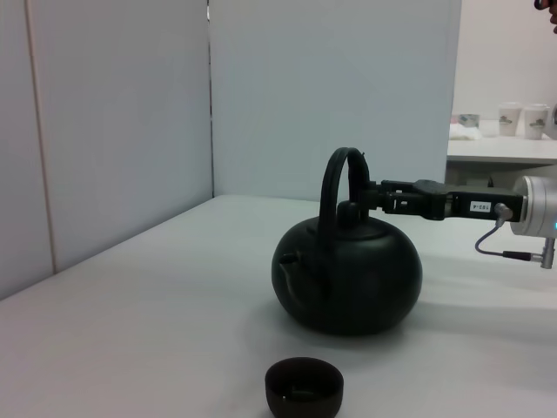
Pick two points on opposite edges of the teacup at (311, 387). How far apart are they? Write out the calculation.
Physical size ~ 5.0 cm
Edge pixels: (265, 387), (343, 387)
Apparent size = 343 - 265 = 78 px
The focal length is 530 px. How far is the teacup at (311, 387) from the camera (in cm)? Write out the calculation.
Distance = focal length * physical size / apparent size = 530 * 5.0 / 78 = 34.0 cm
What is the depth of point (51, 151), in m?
0.582
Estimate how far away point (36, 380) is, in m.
0.401
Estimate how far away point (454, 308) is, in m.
0.514
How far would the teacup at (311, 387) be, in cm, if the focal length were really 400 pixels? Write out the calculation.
Distance = focal length * physical size / apparent size = 400 * 5.0 / 78 = 25.6 cm
